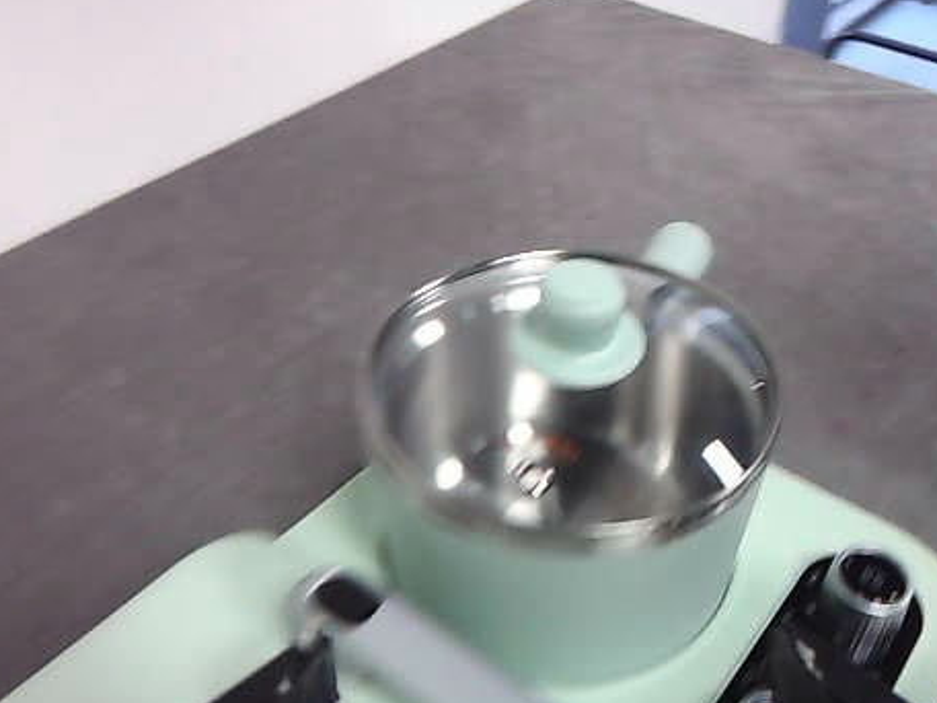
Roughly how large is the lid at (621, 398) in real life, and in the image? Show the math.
True size ~ 15.8 cm
Edge pixels: (360, 398), (775, 398)
Size in pixels = 775 - 360 = 415 px
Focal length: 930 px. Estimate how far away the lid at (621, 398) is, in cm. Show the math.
Depth = focal length * true size / size in pixels = 930 * 15.8 / 415 = 35.4 cm
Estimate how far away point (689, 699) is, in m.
0.362
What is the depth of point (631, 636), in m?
0.346
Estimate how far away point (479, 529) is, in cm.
30.5
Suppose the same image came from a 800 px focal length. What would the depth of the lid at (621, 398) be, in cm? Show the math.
Depth = focal length * true size / size in pixels = 800 * 15.8 / 415 = 30.5 cm
